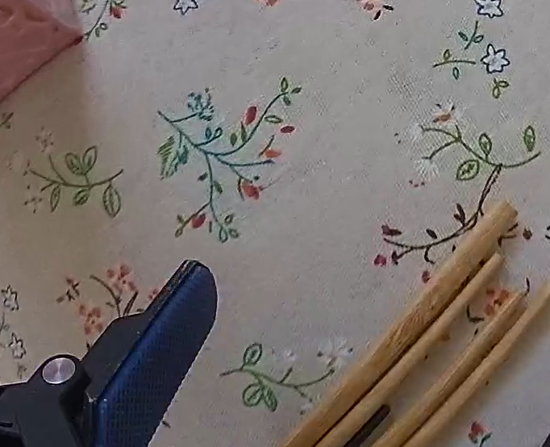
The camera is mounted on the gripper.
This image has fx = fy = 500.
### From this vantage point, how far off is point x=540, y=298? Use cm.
Around 13.5 cm

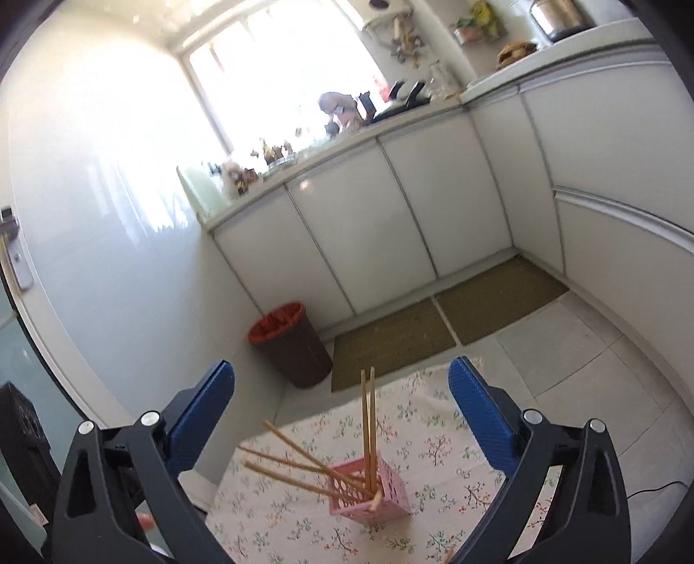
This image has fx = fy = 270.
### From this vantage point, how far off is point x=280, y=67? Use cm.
Around 127.9 cm

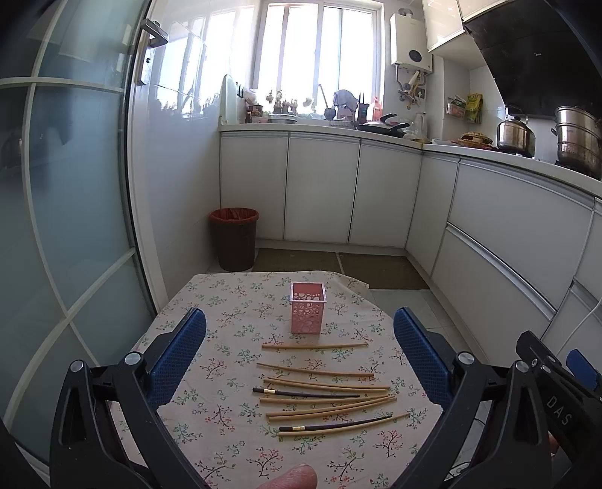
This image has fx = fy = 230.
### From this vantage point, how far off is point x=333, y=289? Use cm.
Around 68.2 cm

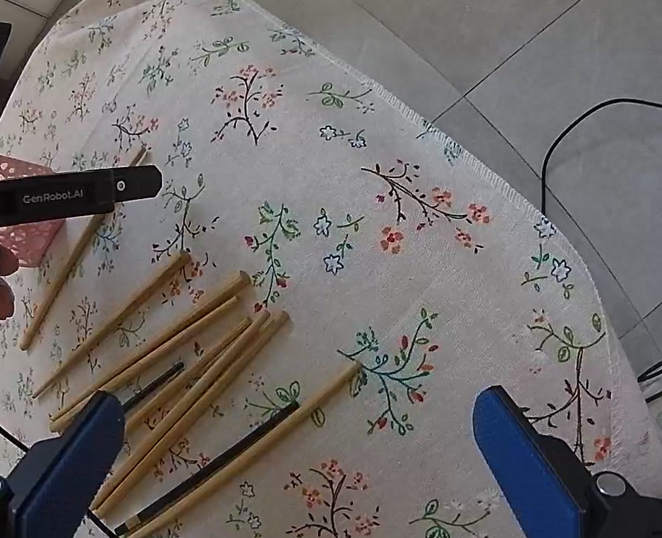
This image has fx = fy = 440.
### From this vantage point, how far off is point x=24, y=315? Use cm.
Around 34.1 cm

